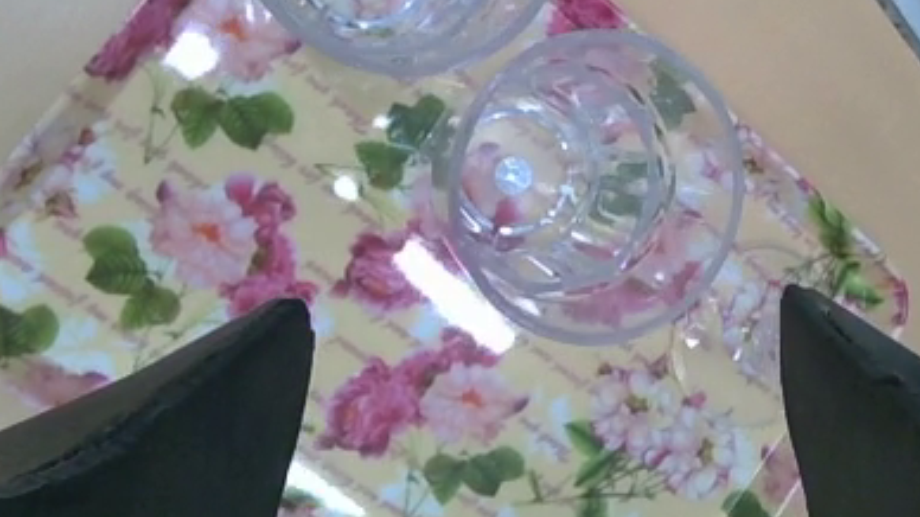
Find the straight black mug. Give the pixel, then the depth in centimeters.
Not in frame.
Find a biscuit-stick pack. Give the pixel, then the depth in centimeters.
No biscuit-stick pack in view.
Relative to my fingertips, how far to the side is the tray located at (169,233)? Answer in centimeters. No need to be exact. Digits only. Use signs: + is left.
+12
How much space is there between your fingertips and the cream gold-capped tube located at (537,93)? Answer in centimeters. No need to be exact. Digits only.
Not in view.
